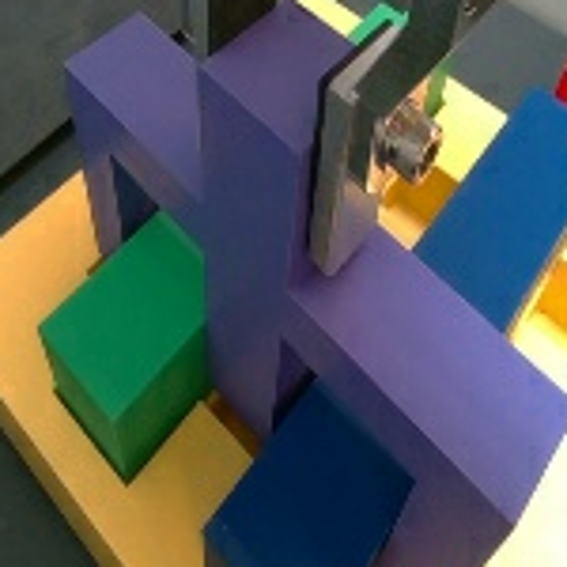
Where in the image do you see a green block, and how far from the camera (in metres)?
(134, 345), 0.179 meters
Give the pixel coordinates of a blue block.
(311, 519)
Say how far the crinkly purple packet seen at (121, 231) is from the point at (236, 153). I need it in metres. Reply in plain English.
I can't tell, because I don't see any crinkly purple packet.
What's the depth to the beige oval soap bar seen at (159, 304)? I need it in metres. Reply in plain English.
I can't tell, because I don't see any beige oval soap bar.
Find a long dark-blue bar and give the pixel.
(515, 202)
